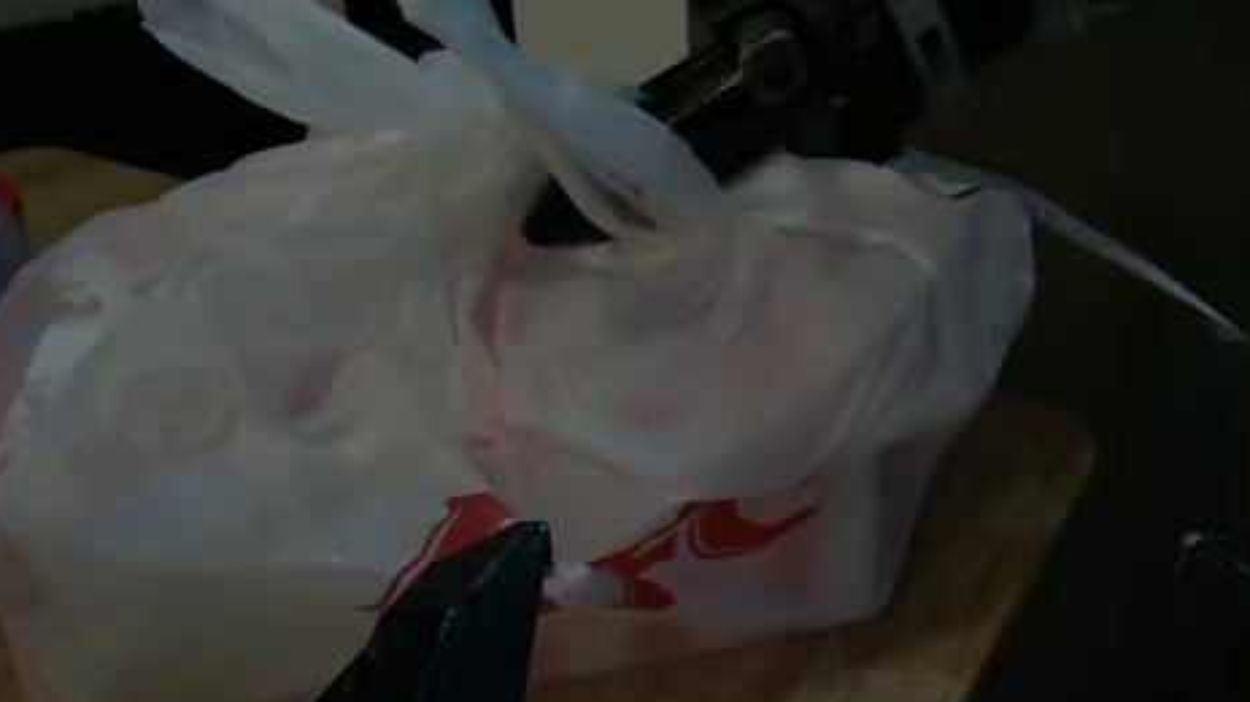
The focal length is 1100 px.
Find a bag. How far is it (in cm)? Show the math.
Position in the image: (465, 433)
Edges: (36, 259), (899, 565)
Apparent size = sqrt((899 - 36)^2 + (565 - 259)^2) = 916 px
True size: about 23.7 cm
Depth = focal length * true size / apparent size = 1100 * 23.7 / 916 = 28.5 cm
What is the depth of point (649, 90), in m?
0.276
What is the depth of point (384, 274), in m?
0.272
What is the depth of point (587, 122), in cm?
23.6
